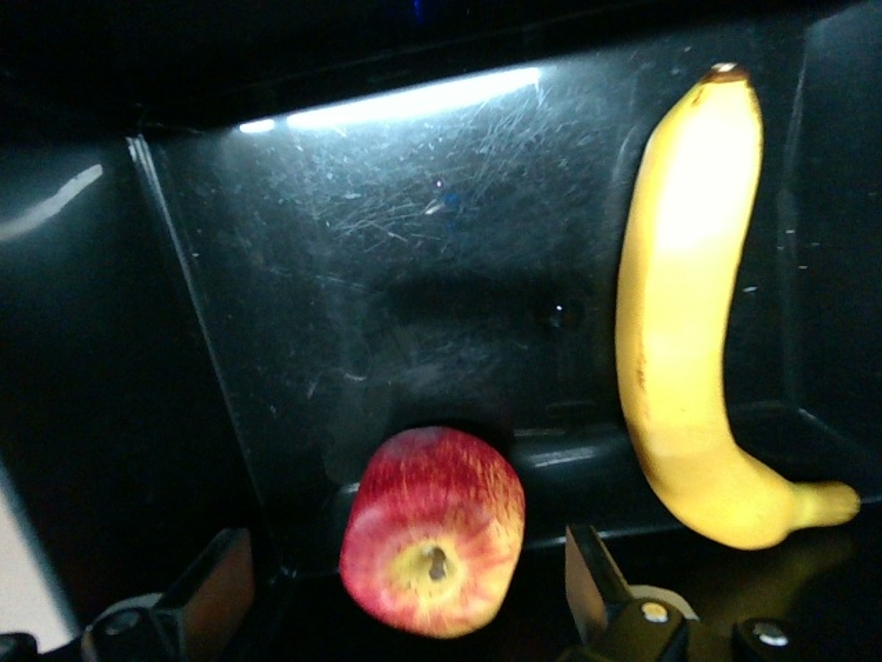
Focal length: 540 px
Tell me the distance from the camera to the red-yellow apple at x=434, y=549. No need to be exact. 183mm
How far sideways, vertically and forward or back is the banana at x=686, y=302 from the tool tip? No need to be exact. right: 92mm / up: 72mm / forward: 23mm
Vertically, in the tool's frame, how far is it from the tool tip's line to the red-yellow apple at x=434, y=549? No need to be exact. down: 12mm
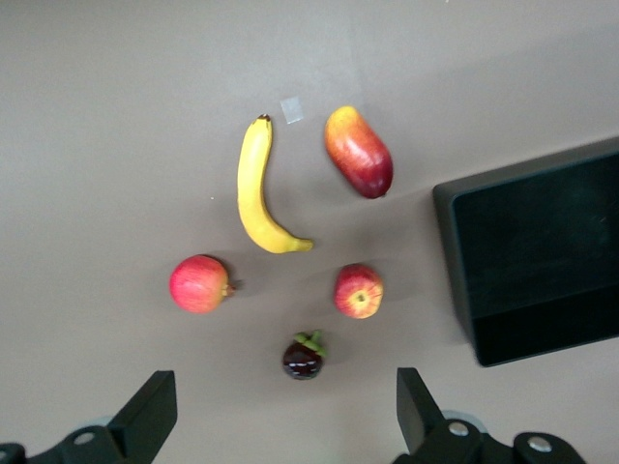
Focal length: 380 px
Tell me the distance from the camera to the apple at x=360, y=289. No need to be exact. 498mm
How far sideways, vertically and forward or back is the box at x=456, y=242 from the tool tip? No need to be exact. right: 182mm / up: 30mm / forward: 290mm
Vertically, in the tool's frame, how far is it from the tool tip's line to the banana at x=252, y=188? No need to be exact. up: 95mm
